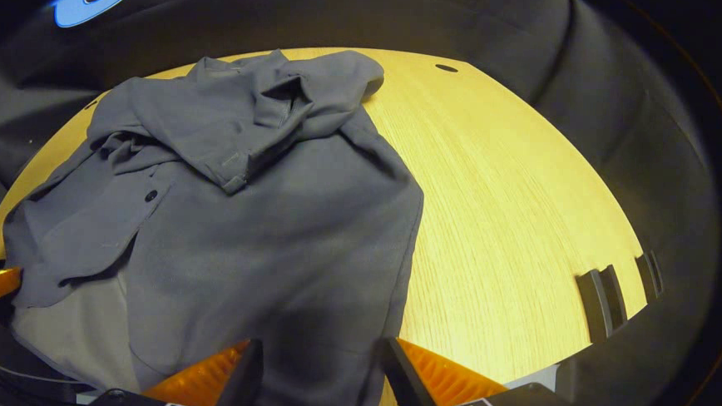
[request] Checking: how far is point (363, 396) from my camera right now? In cm, please.
[reply] 10.2 centimetres.
[request] please estimate depth for point (213, 358)
In cm, please.
[reply] 8.8 centimetres.
[request] Need depth of point (346, 43) from the camera. In cm, please.
[reply] 56.7 centimetres.
[request] Camera-to-point (279, 259) range? In cm, please.
[reply] 15.1 centimetres.
[request] Which one's nearer, point (462, 99) or point (494, 240)?
[reply] Point (494, 240).
